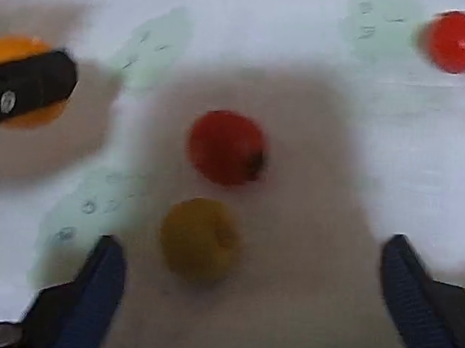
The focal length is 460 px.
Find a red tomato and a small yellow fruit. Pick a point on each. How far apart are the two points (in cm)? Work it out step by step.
Red tomato: at (225, 146), depth ≈ 15.5 cm
Small yellow fruit: at (198, 239), depth ≈ 13.5 cm
Offset in the image plane ≈ 2.8 cm
Depth offset = 15.5 - 13.5 = 2.0 cm
Straight-line distance = √(offset in the image plane² + depth offset²) = √(2.8² + 2.0²) = 3.4 cm
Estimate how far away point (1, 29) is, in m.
0.302
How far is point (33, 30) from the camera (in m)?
0.288
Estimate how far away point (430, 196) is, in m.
0.151
